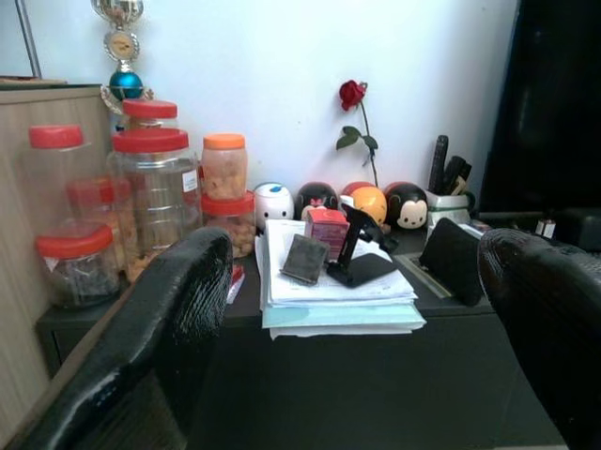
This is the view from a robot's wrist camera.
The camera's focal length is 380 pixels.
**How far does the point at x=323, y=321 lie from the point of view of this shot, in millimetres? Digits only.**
549

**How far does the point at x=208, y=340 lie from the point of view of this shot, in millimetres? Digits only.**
80

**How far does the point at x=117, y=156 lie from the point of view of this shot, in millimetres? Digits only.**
595

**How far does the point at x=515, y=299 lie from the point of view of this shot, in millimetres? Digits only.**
82

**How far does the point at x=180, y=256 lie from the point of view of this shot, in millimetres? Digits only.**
74

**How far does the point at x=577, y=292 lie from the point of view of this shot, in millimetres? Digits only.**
65

